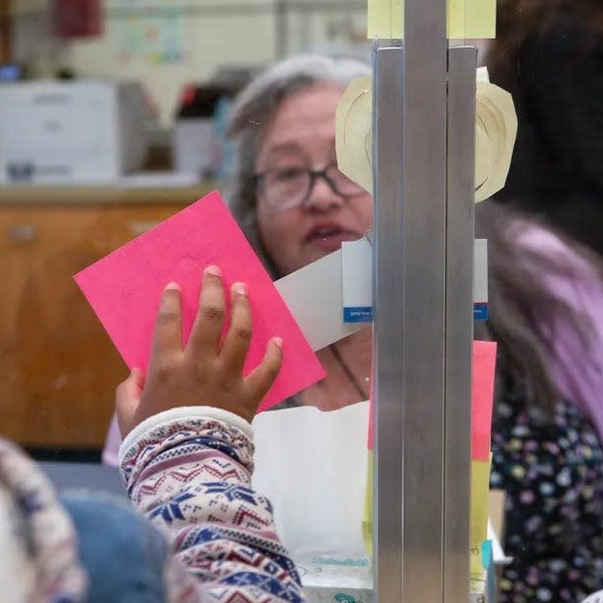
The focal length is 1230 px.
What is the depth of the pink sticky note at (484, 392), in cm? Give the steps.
Edges: (484, 341), (482, 460)
Actual size ≈ 7.5 cm
Apparent size = √((484 − 482)² + (460 − 341)²) = 119 px
Depth = focal length × actual size ÷ apparent size = 1230 × 7.5 ÷ 119 = 77.5 cm
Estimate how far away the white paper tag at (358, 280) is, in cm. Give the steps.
Edges: (355, 240), (359, 323)
Actual size ≈ 5.1 cm
Apparent size = √((359 − 355)² + (323 − 240)²) = 83 px
Depth = focal length × actual size ÷ apparent size = 1230 × 5.1 ÷ 83 = 75.6 cm
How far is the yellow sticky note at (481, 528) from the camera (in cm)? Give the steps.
Edges: (480, 459), (477, 582)
Actual size ≈ 8.0 cm
Apparent size = √((480 − 477)² + (582 − 459)²) = 123 px
Depth = focal length × actual size ÷ apparent size = 1230 × 8.0 ÷ 123 = 80.0 cm
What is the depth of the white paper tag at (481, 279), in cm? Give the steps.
Edges: (480, 238), (480, 321)
Actual size ≈ 4.9 cm
Apparent size = 321 − 238 = 83 px
Depth = focal length × actual size ÷ apparent size = 1230 × 4.9 ÷ 83 = 72.6 cm
